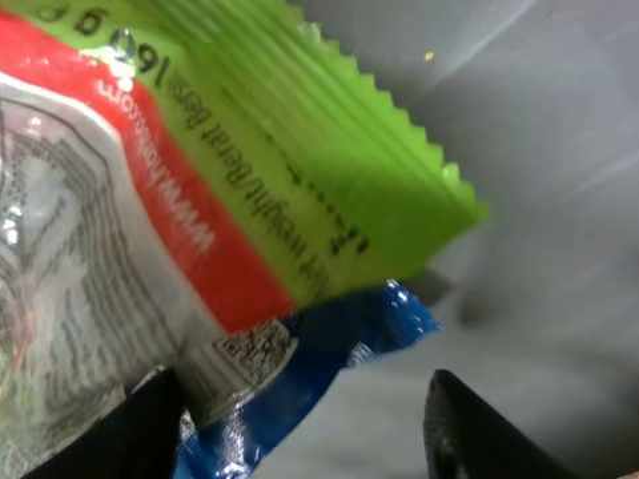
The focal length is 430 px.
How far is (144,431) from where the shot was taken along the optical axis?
0.230 feet

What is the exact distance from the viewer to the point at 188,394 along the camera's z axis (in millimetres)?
95

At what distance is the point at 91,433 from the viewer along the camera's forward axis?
0.064 m

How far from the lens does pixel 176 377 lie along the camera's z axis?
91 mm

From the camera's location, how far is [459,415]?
7.4 centimetres

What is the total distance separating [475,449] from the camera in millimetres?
68

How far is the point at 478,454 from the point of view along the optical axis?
0.220ft
